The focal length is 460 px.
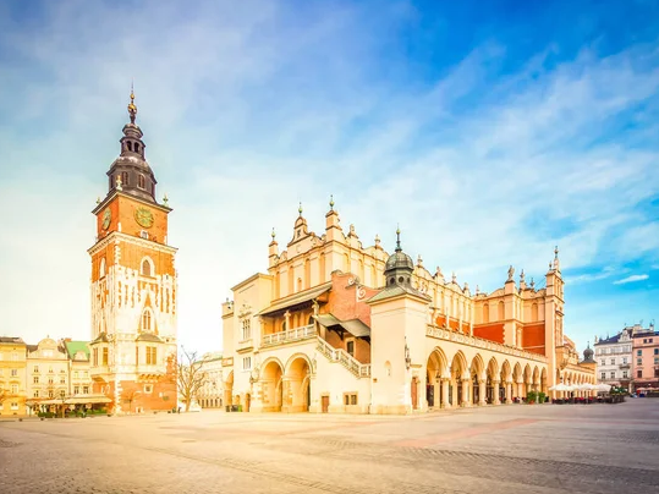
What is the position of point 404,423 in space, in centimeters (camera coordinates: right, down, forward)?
(367, 870, 2230)

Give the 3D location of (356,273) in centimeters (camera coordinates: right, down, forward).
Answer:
(265, 261, 4460)

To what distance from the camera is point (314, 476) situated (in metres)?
9.52

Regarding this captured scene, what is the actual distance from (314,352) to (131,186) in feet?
127

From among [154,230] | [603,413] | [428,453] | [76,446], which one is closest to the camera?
[428,453]

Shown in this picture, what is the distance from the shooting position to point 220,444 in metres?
15.7

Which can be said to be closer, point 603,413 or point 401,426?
point 401,426

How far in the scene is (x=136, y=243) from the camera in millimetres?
58278

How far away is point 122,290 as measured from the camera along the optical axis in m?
55.8

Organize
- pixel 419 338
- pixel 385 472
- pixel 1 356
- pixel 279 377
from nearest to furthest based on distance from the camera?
pixel 385 472 → pixel 419 338 → pixel 279 377 → pixel 1 356

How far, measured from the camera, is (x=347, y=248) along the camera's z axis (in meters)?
43.4

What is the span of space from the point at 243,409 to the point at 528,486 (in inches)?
1549

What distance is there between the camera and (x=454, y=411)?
31.9 metres

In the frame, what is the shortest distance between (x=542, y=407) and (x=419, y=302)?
1419 cm

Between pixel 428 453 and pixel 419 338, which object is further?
pixel 419 338

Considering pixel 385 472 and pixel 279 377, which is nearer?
pixel 385 472

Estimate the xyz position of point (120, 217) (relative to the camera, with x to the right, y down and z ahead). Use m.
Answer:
(-25.95, -3.68, 57.36)

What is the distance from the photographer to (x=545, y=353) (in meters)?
58.7

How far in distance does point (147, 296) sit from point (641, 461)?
56.8m

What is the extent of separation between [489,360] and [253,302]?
78.5ft

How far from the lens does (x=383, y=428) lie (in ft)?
64.6

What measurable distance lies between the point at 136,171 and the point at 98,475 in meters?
56.3

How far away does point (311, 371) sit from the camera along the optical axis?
35.4 meters
